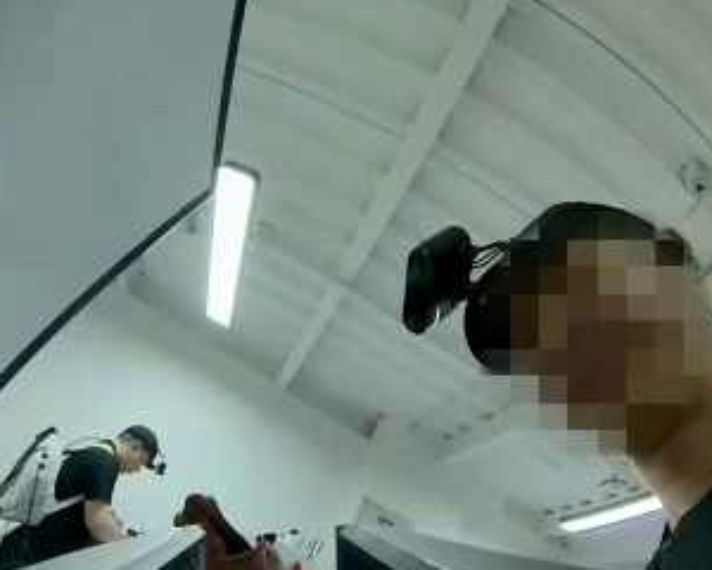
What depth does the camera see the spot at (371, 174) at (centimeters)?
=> approximately 176.4 cm
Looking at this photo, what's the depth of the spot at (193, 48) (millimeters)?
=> approximately 375 mm
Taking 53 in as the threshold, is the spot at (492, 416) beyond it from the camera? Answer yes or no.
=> yes
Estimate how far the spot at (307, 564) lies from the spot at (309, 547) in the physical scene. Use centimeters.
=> approximately 23.2 cm
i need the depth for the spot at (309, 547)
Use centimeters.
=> approximately 185.6 cm
